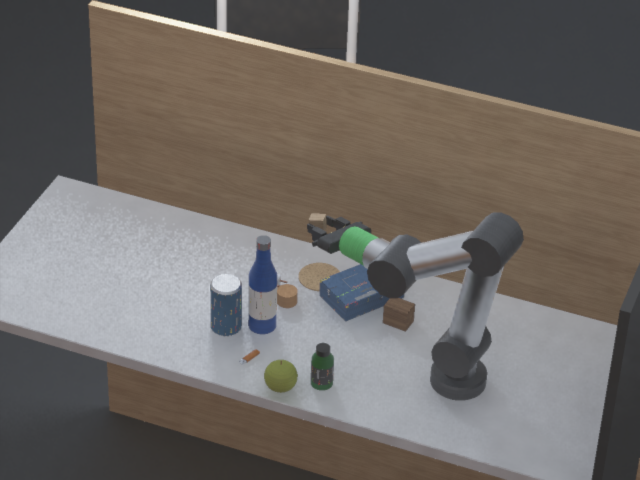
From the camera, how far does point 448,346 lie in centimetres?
384.0

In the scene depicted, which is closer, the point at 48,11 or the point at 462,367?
the point at 462,367

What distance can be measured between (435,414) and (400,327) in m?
0.265

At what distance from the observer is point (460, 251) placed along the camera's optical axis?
12.072 ft

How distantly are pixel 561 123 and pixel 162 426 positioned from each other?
159.6 centimetres

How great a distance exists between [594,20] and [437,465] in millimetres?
2514

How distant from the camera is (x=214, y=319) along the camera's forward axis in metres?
4.020

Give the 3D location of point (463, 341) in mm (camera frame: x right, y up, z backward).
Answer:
(287, -203, -3833)

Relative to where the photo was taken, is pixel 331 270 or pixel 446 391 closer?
pixel 446 391

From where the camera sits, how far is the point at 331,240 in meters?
3.828

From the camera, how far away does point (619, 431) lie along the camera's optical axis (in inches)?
147.48

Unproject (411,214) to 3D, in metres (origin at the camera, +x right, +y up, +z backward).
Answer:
(0.211, 0.059, -4.419)

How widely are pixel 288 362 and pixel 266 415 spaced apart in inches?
43.94

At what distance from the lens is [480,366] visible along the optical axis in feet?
12.925

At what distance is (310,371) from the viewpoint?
3964 mm

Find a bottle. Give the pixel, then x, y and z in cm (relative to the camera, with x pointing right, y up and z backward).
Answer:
(262, 290), at (-11.9, -10.5, -397.6)

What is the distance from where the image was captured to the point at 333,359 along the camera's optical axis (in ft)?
12.768

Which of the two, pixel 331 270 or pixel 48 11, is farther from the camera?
pixel 48 11

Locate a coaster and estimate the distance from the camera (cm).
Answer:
(315, 274), 420.6 cm
